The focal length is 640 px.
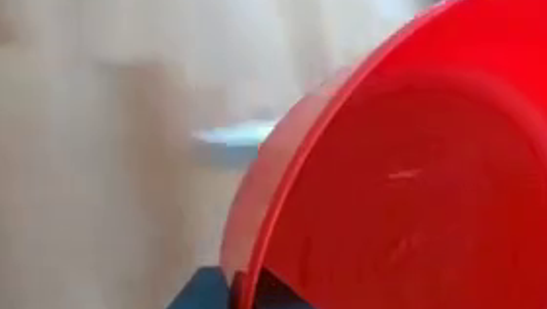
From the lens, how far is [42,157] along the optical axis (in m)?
0.328

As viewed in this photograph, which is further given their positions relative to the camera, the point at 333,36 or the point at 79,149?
the point at 333,36

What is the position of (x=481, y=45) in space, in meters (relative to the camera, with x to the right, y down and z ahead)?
(0.042, -0.022, 0.140)

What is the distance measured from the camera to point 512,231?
0.526 feet

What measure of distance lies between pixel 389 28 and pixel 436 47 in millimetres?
357

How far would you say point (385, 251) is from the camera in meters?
0.148

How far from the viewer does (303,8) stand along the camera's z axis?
0.438m

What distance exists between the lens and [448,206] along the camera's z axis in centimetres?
15.3

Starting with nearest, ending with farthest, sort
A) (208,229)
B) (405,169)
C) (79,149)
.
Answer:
(405,169)
(79,149)
(208,229)

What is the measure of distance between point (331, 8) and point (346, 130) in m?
0.329

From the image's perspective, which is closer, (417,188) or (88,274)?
(417,188)

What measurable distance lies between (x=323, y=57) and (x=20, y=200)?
0.228 m

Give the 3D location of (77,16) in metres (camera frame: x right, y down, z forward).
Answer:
(-0.110, -0.077, 0.343)

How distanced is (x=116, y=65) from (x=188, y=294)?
287 millimetres

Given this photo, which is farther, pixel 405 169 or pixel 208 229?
pixel 208 229

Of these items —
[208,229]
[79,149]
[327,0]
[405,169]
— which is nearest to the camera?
[405,169]

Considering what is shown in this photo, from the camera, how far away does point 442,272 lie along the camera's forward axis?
155mm

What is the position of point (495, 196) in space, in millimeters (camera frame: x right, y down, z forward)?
(51, 10, 157)

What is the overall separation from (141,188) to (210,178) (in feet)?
0.153

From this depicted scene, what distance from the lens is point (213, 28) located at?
0.396m

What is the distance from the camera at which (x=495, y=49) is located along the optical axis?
0.142 meters

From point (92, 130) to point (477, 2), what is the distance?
0.260 meters

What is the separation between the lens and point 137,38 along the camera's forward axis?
36.5 cm
